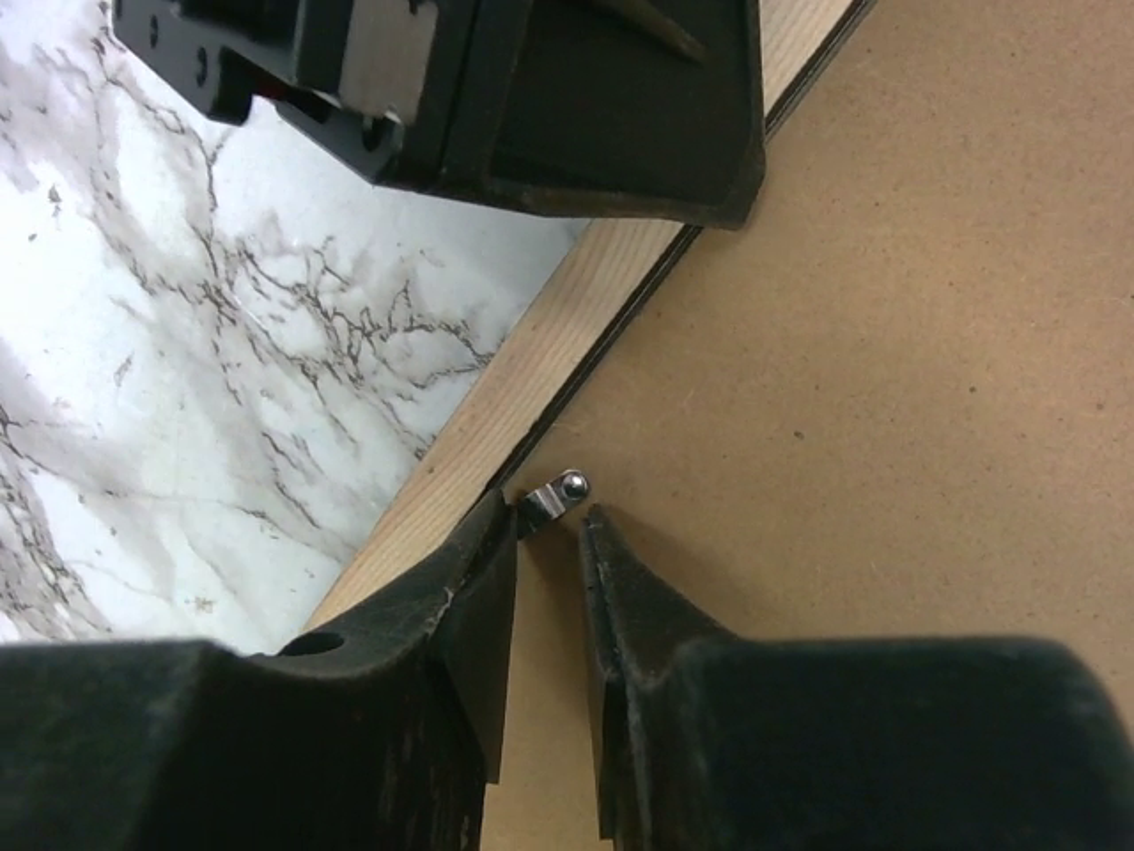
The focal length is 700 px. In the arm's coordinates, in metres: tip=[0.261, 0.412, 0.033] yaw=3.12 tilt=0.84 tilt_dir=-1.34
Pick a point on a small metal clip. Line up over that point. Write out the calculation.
Small metal clip: at (564, 491)
Going straight down, the gripper lands at: (554, 516)
Offset right in the image ≈ 0.002 m
Offset up in the image ≈ 0.006 m
Image right, in the arm's axes = (cos(yaw), sin(yaw)) = (cos(3.12), sin(3.12)) = (-1.000, 0.022)
Image up, in the arm's axes = (-sin(yaw), cos(yaw)) = (-0.022, -1.000)
Move = offset right × image right + offset up × image up = 0.002 × (-1.000, 0.022) + 0.006 × (-0.022, -1.000) = (-0.002, -0.006) m
Target = tip + move = (0.261, 0.412) + (-0.002, -0.006) = (0.259, 0.406) m
Length of the move = √((-0.002)² + (-0.006)²) = 0.006 m
Lined up before the move (within 0.02 m)? 0.006 < 0.02, so yes
